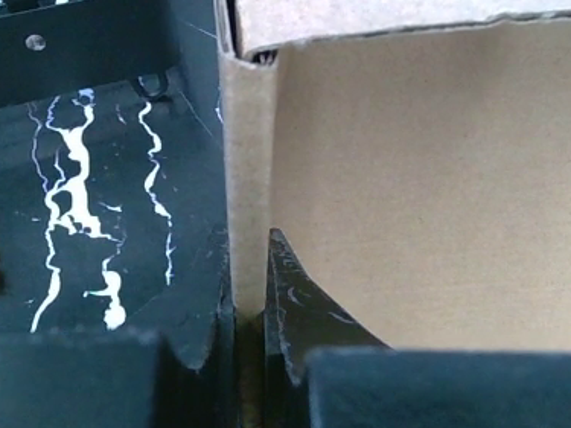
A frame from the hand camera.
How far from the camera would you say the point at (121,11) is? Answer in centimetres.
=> That's 24.0 cm.
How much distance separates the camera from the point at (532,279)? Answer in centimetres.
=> 18.2 cm from the camera.
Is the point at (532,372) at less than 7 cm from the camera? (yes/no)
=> Yes
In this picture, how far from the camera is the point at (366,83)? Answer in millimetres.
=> The camera is 140 mm from the point at (366,83).
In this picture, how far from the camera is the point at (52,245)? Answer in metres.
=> 0.262 m or so.
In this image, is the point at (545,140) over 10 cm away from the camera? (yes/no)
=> Yes
